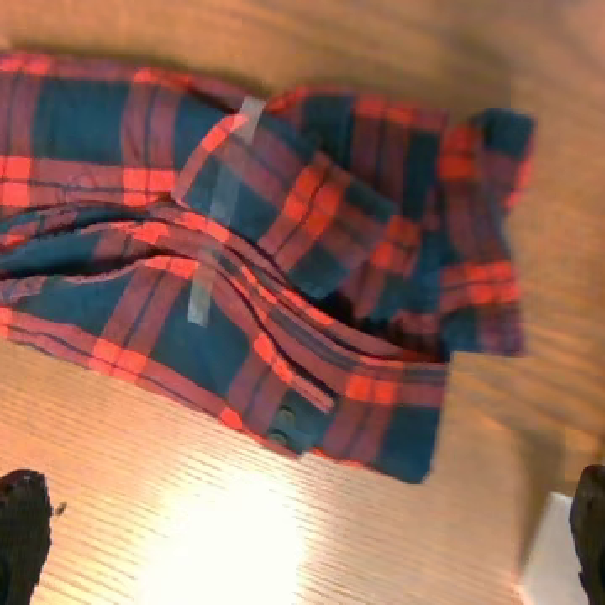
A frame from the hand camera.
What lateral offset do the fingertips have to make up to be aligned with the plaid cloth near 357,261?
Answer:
right 2.8 cm
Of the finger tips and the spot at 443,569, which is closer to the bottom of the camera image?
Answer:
the spot at 443,569
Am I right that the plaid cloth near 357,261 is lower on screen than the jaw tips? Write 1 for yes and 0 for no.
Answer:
0
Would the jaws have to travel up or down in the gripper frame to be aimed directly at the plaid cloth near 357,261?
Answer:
down
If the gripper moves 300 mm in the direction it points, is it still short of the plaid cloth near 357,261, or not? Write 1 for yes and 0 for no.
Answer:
0
